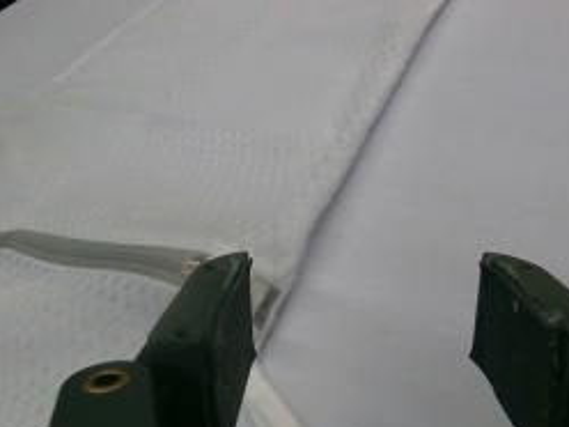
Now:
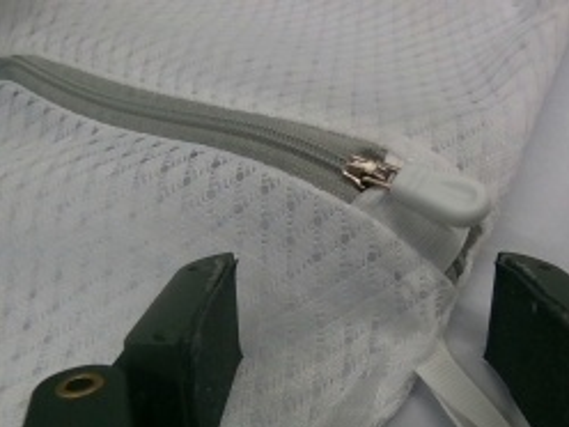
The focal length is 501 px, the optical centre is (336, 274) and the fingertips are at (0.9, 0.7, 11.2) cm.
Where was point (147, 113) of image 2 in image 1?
[84, 255]
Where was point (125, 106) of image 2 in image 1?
[72, 253]
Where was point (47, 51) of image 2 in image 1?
[28, 224]
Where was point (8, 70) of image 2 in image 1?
[5, 241]
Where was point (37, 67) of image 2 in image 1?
[22, 236]
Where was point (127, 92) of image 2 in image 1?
[73, 243]
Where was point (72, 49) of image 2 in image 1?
[43, 220]
